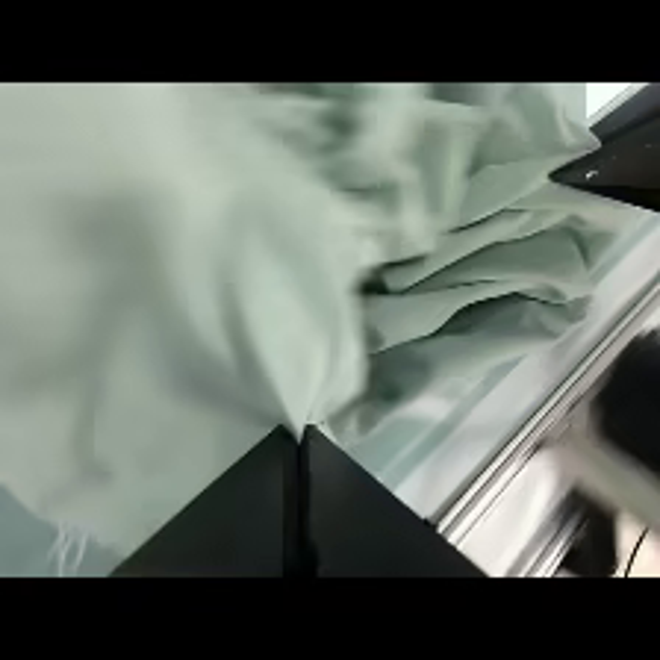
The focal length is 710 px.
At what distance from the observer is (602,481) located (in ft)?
2.04

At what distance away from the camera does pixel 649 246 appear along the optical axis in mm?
645

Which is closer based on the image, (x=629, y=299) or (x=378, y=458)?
(x=378, y=458)

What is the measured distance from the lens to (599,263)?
58.6 centimetres

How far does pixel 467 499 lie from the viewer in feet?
1.73

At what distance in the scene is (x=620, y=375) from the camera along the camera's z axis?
0.64 m

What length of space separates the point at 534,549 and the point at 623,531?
10.8cm

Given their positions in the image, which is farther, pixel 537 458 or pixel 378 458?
pixel 537 458

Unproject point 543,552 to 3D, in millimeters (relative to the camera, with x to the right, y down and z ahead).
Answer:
(207, 186, 622)

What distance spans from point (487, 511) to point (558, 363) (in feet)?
0.45

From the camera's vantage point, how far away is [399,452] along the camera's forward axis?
0.46m

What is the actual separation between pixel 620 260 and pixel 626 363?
9.6cm

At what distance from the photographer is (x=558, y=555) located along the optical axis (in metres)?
0.63

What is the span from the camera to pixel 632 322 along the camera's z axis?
649mm

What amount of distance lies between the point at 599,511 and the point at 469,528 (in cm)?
19.4

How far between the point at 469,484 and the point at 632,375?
8.56 inches

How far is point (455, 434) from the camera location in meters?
0.50

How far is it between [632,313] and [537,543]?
0.23m

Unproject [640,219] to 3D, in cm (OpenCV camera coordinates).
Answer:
(29.2, -10.7, 62.1)

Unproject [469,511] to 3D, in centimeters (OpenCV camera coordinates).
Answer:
(12.1, 12.6, 52.6)
